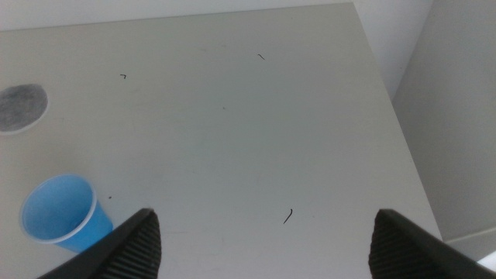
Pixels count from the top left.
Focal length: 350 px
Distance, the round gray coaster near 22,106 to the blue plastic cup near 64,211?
About 22.3 centimetres, straight-line.
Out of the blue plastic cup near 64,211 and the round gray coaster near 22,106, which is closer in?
The blue plastic cup sits closer.
